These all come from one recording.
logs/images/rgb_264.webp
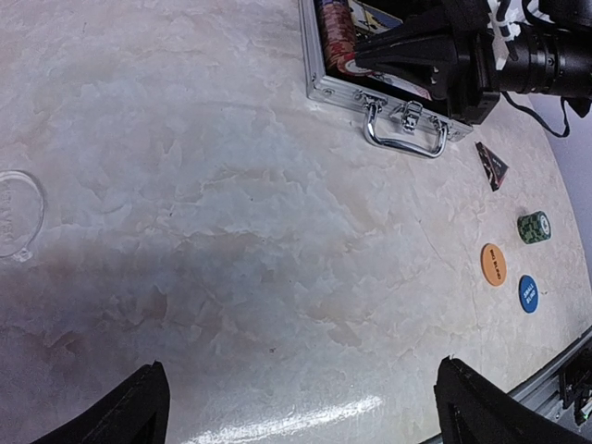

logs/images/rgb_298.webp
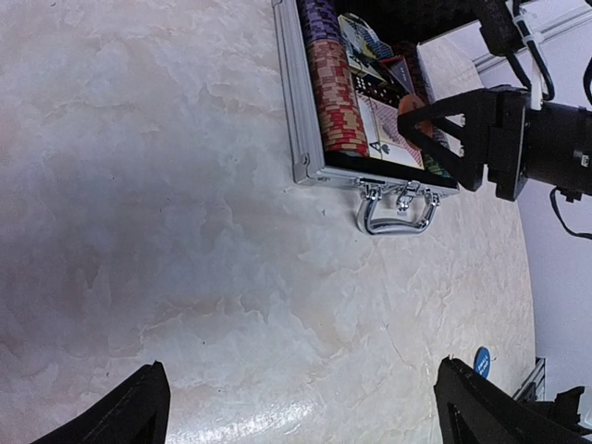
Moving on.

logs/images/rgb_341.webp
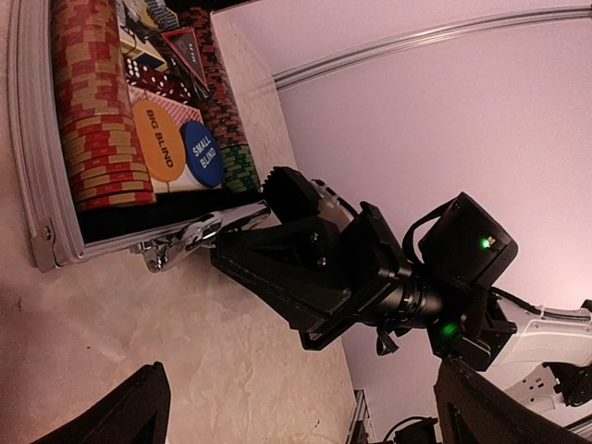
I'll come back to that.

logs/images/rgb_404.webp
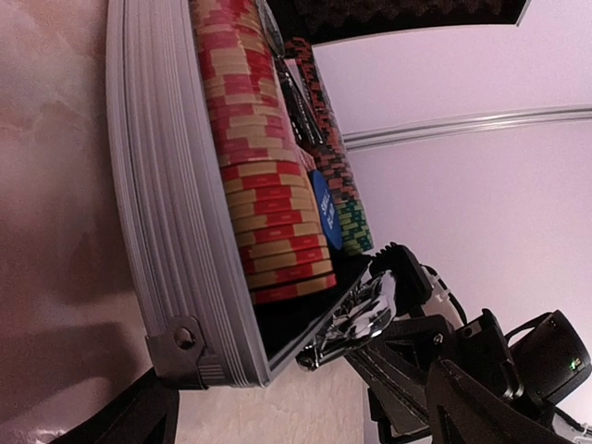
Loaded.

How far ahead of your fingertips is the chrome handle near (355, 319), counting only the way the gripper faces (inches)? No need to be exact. 1 inch.
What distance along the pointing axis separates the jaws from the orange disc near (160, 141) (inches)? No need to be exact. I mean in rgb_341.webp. 4 inches.
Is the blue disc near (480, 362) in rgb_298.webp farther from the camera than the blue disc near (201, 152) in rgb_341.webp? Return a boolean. True
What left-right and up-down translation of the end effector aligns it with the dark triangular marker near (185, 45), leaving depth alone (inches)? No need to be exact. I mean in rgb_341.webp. Left 3 inches, then up 4 inches.
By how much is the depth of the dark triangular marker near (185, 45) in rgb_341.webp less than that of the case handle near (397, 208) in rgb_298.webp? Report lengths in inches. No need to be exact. 3 inches.
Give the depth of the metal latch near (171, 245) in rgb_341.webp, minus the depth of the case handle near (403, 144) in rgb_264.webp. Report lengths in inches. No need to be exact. -6 inches.
